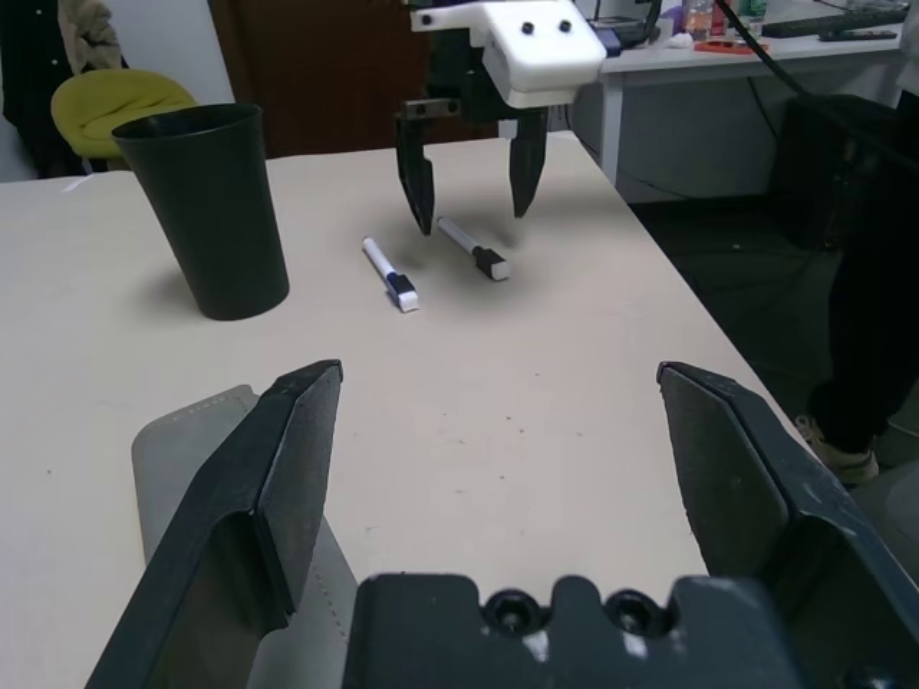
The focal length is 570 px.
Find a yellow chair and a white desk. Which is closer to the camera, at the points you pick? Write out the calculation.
Yellow chair: at (104, 106), depth ≈ 145.4 cm
White desk: at (672, 59), depth ≈ 130.9 cm
Comparison: 130.9 < 145.4
Closer: white desk
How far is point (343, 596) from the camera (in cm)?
17.1
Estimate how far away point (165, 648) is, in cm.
6.3
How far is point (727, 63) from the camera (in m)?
1.28
